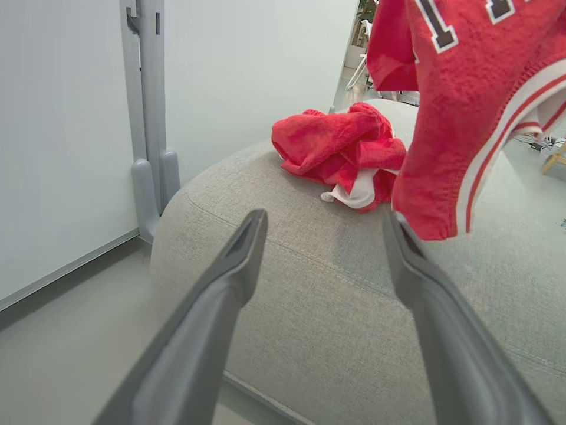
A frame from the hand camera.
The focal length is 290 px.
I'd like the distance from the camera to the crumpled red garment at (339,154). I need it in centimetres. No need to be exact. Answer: 32 cm.
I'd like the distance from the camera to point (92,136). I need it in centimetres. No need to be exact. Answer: 50 cm.
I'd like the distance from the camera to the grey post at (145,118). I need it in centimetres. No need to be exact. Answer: 58 cm.
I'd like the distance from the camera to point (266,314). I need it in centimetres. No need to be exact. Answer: 31 cm.
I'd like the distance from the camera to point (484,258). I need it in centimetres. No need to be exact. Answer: 29 cm.
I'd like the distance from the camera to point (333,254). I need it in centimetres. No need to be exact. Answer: 29 cm.
